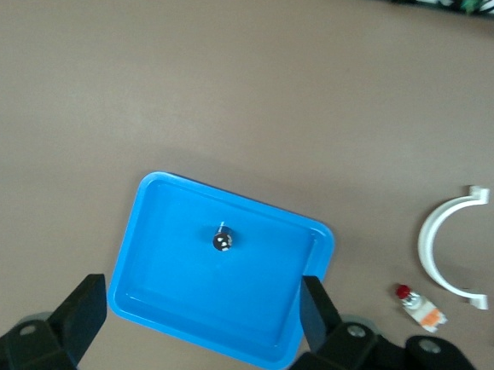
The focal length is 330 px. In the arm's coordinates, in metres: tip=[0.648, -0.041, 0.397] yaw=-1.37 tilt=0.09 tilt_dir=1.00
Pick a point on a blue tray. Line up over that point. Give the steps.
Blue tray: at (229, 302)
Spot straight below the gripper: (233, 201)
Gap right in the image ~ -0.011 m
Gap up in the image ~ -0.180 m
Image right, in the arm's axes = (cos(yaw), sin(yaw)) = (cos(-1.37), sin(-1.37)) = (0.199, -0.980)
Image up, in the arm's axes = (-sin(yaw), cos(yaw)) = (0.980, 0.199)
Move = gap right * image right + gap up * image up = -0.011 * (0.199, -0.980) + (-0.180) * (0.980, 0.199) = (-0.179, -0.025) m
New position = tip + move = (0.648, -0.041) + (-0.179, -0.025) = (0.469, -0.066) m
Length of the move = sqrt((-0.179)**2 + (-0.025)**2) = 0.181 m
Lined up before the move (within 0.02 m)? 0.181 >= 0.02, so no
